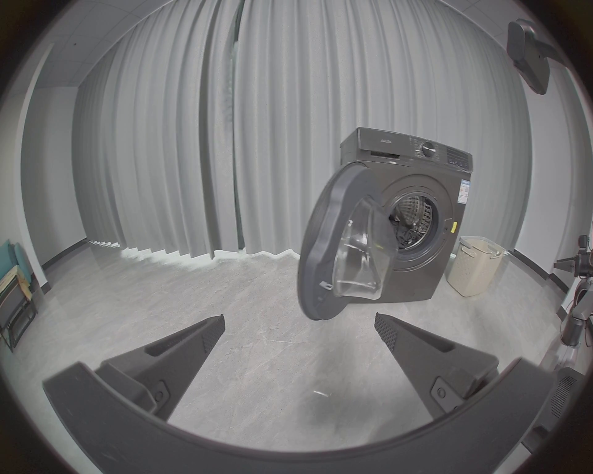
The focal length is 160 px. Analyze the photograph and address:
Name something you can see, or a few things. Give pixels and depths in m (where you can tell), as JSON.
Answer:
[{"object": "small stand", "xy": [16, 302]}, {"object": "open door", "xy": [336, 247], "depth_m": 0.308}]

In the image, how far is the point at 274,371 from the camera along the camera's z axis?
499 millimetres

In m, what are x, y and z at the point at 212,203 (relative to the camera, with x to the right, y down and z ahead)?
(-0.630, -0.253, 1.122)

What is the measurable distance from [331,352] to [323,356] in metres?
0.040

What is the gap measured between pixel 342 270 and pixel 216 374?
63.1 cm

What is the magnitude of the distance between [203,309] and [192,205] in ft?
2.396

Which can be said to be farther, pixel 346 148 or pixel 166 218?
pixel 166 218

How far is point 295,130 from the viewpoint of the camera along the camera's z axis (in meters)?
0.947

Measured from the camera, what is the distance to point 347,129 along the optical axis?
2.958 feet

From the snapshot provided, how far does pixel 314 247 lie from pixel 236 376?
1.977 ft

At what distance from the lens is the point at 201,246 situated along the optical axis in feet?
3.847

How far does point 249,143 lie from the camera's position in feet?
3.286

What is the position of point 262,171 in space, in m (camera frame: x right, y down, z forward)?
(-0.239, -0.467, 1.074)

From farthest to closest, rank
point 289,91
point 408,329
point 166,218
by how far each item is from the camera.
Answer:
1. point 166,218
2. point 289,91
3. point 408,329

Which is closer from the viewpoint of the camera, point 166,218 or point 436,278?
point 436,278

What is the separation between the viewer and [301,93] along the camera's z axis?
32.60 inches

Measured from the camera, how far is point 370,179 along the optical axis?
36.3 cm

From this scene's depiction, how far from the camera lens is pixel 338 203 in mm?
288
